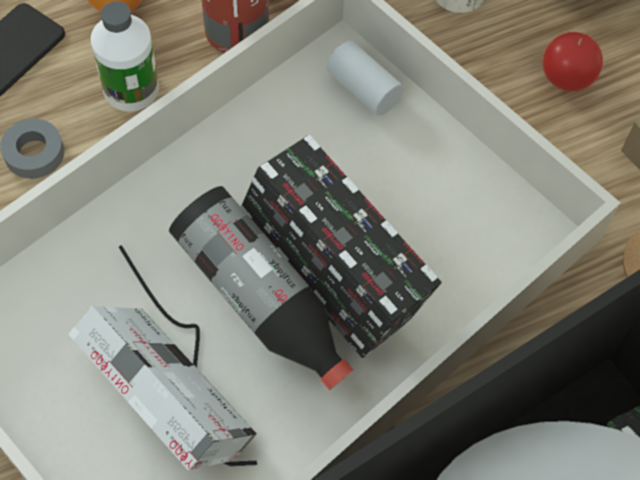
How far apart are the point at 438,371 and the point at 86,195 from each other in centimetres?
41.0

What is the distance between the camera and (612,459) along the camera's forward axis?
3.059ft

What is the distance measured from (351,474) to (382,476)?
8.1 cm

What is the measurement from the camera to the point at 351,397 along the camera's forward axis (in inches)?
43.97

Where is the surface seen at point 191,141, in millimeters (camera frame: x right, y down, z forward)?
(-140, -107, 1248)

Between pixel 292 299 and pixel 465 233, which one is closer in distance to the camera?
pixel 292 299

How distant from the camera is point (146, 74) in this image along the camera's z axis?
1226mm

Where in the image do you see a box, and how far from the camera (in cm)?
(339, 244), 104.2 cm

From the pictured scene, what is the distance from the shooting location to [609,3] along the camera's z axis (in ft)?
4.45

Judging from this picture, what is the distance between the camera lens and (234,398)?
1113 mm

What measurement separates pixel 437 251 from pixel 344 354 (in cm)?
15.2

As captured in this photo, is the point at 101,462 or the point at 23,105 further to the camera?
the point at 23,105

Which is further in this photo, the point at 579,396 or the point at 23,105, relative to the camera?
the point at 23,105

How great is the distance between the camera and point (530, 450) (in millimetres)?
946

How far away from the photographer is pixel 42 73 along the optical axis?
1288 mm

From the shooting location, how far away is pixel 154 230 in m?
1.20

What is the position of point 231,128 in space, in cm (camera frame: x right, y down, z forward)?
(-9.7, -12.2, 125.7)

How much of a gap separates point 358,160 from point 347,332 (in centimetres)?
22.9
